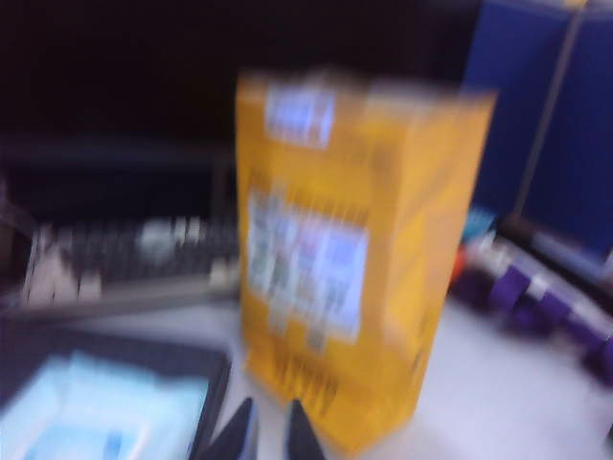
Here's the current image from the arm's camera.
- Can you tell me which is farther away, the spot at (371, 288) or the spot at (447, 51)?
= spot at (447, 51)
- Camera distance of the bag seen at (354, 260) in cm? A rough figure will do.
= 29
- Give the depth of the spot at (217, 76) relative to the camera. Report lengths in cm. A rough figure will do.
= 50
